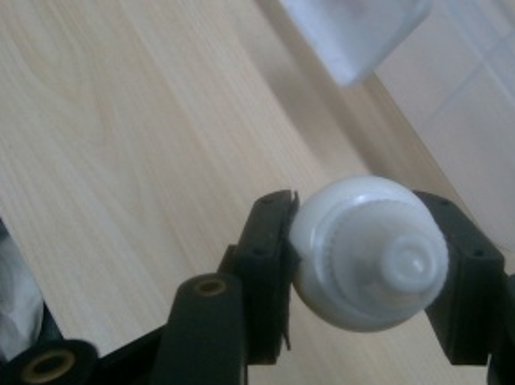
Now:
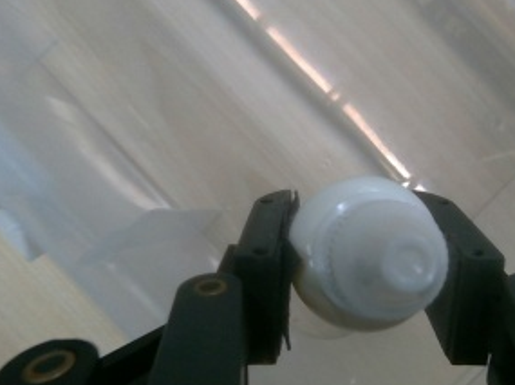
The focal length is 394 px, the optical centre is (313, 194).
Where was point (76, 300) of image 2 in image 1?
[294, 169]
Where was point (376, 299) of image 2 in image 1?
on the gripper
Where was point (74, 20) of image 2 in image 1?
out of view
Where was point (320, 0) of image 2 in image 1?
out of view
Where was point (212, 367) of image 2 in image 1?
on the gripper
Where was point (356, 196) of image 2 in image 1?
moved
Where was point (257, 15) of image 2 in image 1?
out of view
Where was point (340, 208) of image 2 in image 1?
moved
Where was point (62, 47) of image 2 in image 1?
out of view
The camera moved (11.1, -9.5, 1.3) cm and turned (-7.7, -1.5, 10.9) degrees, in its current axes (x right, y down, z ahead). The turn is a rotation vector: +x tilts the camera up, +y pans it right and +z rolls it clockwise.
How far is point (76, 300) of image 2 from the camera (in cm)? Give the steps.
Match in image 1: (294, 169)
Lens distortion: small
With the camera's turn undone = (294, 169) rotated by (7.7, 1.5, -10.9) degrees = (295, 119)
Shift in x = 295 - 76 = 219 px
Pixels from centre = 295 - 313 = -18 px
Depth = (focal length * move right - pixels from centre * move ahead) / shift = (394 * 11.1 - (-18) * 1.3) / 219 = (4373.4 - (-23.4)) / 219 = 4396.8 / 219 = 20.1 cm
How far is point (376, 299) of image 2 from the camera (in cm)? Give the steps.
Match in image 1: it moves with the camera, so can't triangulate
Depth by eye ≈ 7.2 cm
